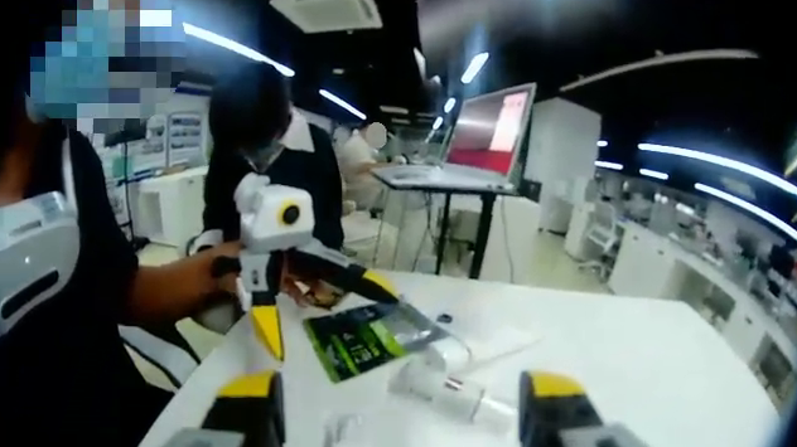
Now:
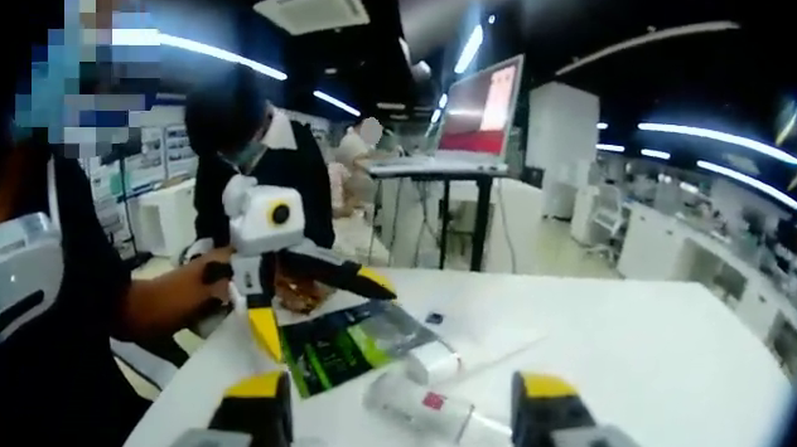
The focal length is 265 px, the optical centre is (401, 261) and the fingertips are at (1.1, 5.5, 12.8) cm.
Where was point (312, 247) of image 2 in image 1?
[319, 247]
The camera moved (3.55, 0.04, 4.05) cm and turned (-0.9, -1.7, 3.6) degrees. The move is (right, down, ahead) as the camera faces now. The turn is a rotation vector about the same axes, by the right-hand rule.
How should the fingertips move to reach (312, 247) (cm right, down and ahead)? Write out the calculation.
Match in image 1: (319, 247)
Lens distortion: too large to triangulate
Depth ≈ 30.6 cm
Right of the camera ≈ -10.7 cm
Down from the camera ≈ -1.7 cm
Offset = (right, down, depth) - fingertips = (-10.7, -1.7, 30.6) - (1.1, 5.5, 12.8) = (-11.8, -7.2, 17.8) cm
Between the fingers? no
